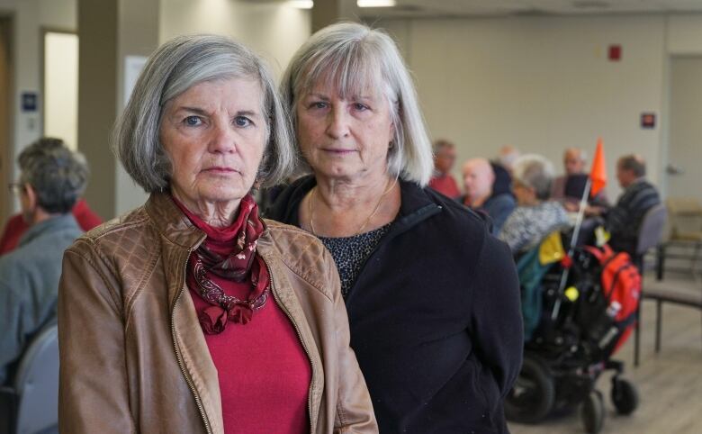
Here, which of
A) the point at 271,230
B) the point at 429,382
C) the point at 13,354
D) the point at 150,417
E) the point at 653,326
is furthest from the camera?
the point at 653,326

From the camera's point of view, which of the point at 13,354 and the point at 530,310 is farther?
the point at 530,310

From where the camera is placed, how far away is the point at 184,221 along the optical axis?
55.4 inches

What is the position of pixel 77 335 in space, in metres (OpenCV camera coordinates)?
(-0.35, 0.15, 1.30)

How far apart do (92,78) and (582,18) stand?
8.46 metres

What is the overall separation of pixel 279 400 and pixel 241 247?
0.22 m

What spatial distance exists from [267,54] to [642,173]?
7864 millimetres

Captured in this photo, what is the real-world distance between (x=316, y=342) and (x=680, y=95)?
12227 millimetres

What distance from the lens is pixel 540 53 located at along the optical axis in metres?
13.4

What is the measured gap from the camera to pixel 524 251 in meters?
5.54

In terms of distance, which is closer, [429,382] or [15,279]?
[429,382]

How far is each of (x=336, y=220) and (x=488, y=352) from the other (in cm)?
39

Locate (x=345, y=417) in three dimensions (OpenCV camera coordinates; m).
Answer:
(-0.01, 0.30, 1.51)

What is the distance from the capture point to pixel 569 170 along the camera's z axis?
1055 cm

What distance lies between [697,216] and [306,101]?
448 inches

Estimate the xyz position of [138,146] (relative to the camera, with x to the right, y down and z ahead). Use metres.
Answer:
(-0.30, -0.10, 1.42)

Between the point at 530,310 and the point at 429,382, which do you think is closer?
the point at 429,382

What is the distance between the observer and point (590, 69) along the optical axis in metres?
13.1

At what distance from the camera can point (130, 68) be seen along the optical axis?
605 centimetres

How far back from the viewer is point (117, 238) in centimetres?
137

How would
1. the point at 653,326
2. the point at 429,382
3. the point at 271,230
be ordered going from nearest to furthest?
the point at 271,230 → the point at 429,382 → the point at 653,326

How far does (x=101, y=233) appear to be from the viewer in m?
1.36

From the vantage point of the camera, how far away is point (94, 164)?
20.4ft
